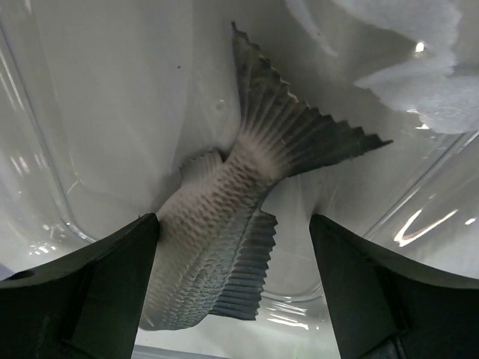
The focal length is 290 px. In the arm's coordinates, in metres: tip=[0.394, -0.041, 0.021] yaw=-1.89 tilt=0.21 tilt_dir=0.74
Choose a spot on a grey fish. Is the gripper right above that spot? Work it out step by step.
Grey fish: pixel (217, 242)
Going straight down, the gripper lands at: (236, 220)
Error right in the image ~ -0.005 m
Error up in the image ~ 0.006 m (measured parallel to the ground, though from here the point appears below the landing spot)
Image right, in the arm's axes = (cos(yaw), sin(yaw)) = (cos(-1.89), sin(-1.89)) = (-0.314, -0.949)
Image up, in the arm's axes = (-sin(yaw), cos(yaw)) = (0.949, -0.314)
Move = error right * image right + error up * image up = -0.005 * (-0.314, -0.949) + 0.006 * (0.949, -0.314) = (0.007, 0.003) m
New position = tip + move = (0.394, -0.041) + (0.007, 0.003) = (0.401, -0.038) m
Distance to move = sqrt(0.007**2 + 0.003**2) = 0.008 m
Lined up (within 0.02 m)? 0.008 < 0.02, so yes
